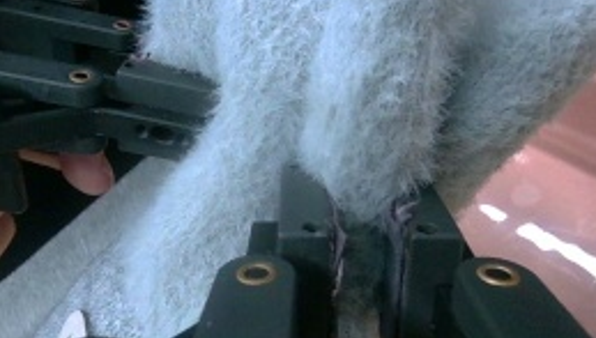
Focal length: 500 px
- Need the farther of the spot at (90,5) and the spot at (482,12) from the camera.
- The spot at (90,5)
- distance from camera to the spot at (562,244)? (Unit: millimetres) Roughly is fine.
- Approx. 263 millimetres
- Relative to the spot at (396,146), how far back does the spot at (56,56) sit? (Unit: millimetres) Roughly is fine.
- Approx. 64 millimetres
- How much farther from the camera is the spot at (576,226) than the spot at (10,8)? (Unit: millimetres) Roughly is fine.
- Approx. 121 millimetres
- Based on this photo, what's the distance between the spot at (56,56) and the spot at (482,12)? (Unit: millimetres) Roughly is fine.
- Approx. 124 millimetres
